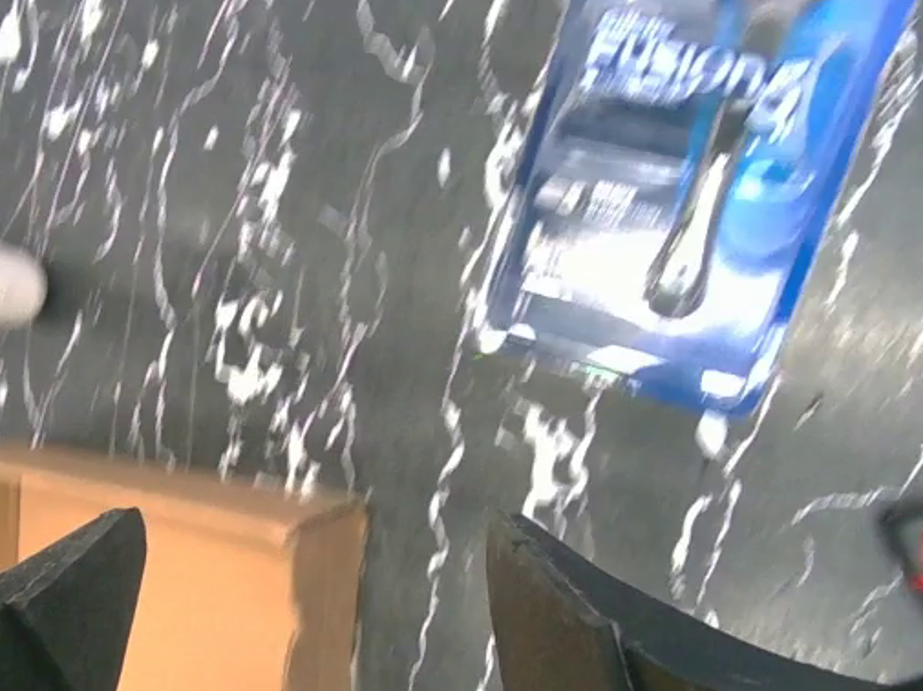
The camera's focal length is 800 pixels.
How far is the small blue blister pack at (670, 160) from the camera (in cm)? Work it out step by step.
Real size ≈ 10.3 cm
Endpoints: (534, 118), (830, 210)
Apparent size = √((830 − 534)² + (210 − 118)²) = 310 px
Distance = focal length × real size / apparent size = 800 × 10.3 / 310 = 26.6 cm
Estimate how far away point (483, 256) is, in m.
0.295
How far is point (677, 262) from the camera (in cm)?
27.1
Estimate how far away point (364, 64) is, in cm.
30.5
